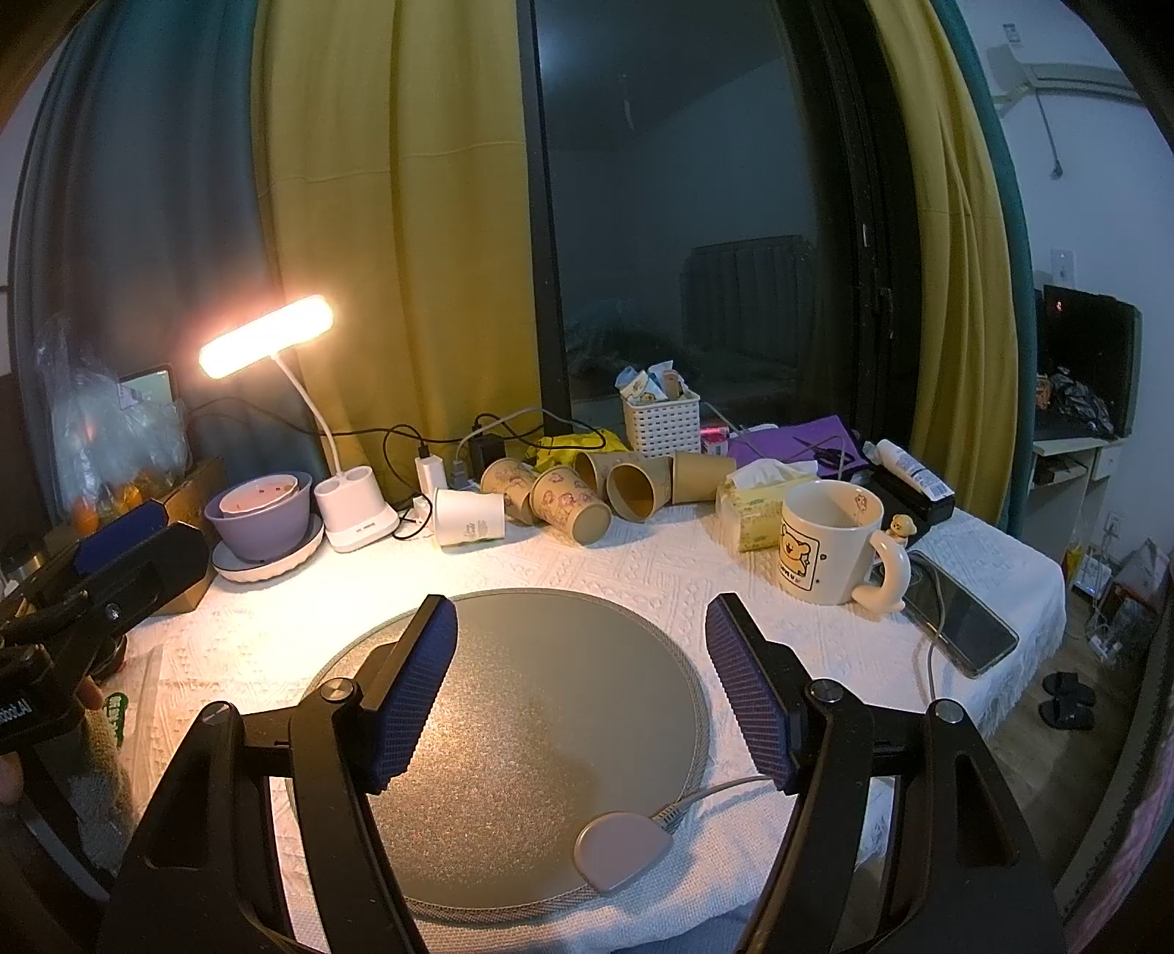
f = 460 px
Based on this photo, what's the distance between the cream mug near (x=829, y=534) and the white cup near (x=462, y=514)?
That's roughly 38.8 centimetres.

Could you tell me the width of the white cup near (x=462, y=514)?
Maybe 5.9 centimetres.

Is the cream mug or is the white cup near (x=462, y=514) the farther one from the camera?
I'd go with the white cup.

